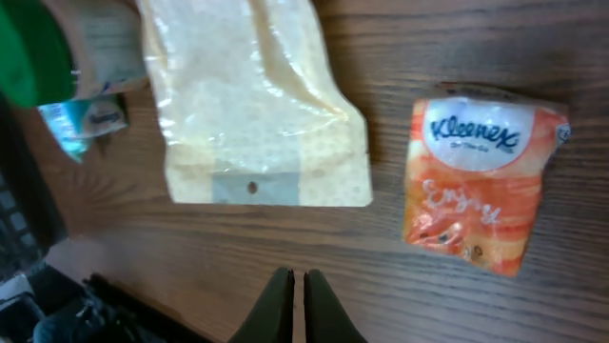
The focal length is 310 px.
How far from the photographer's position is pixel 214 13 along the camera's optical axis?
0.156 m

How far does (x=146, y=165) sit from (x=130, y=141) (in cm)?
2.8

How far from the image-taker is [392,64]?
0.489 ft

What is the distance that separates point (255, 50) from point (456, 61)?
0.093 meters

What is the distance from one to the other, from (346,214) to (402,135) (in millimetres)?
63

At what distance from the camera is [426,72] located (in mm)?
142

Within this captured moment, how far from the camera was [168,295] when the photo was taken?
1.285 ft

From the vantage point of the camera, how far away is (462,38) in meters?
0.130

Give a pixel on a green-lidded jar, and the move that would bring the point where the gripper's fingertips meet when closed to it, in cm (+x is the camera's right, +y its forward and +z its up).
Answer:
(34, 52), offset (-15.1, 7.8, 10.1)

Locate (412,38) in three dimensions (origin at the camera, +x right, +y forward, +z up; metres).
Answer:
(0.051, 0.141, 0.060)

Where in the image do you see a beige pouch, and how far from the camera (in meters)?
[257,105], 0.172 meters

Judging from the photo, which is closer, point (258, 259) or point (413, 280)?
point (413, 280)

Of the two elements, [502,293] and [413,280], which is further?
[413,280]

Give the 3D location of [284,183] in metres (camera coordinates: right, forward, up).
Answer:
(-0.010, 0.186, -0.008)

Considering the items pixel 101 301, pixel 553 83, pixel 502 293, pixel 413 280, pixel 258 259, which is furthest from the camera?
pixel 101 301

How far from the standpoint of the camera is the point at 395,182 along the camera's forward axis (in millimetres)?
170

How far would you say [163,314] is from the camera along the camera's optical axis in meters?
0.420

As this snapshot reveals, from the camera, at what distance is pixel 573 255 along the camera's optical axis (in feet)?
0.450

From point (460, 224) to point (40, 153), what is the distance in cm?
56.2

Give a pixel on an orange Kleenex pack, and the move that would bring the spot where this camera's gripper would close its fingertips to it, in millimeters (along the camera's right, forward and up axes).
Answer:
(481, 181), offset (69, 23, 31)
